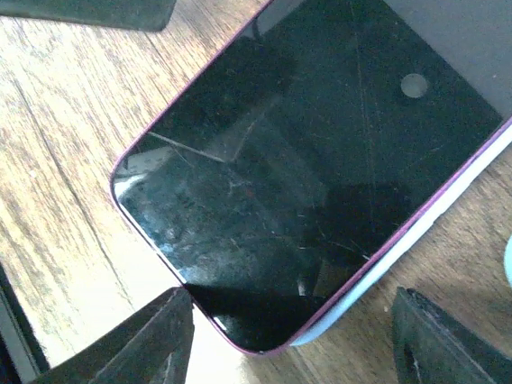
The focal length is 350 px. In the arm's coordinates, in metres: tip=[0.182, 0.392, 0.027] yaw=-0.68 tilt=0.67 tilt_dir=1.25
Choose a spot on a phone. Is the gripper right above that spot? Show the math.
Phone: pixel (355, 106)
Going straight down, the gripper lands at: (292, 309)
Error right in the picture ≈ 0.019 m
Error up in the picture ≈ 0.053 m
Picture right, in the arm's axes = (cos(yaw), sin(yaw)) = (cos(-0.68), sin(-0.68)) = (0.778, -0.629)
Picture up, in the arm's axes = (-sin(yaw), cos(yaw)) = (0.629, 0.778)
Move = error right · picture right + error up · picture up = 0.019 · (0.778, -0.629) + 0.053 · (0.629, 0.778) = (0.048, 0.029) m
Goal = tip + move = (0.182, 0.392) + (0.048, 0.029) = (0.230, 0.421) m
Length of the move = √(0.048² + 0.029²) = 0.056 m
Lined up (within 0.02 m)? 0.056 ≥ 0.02, so no
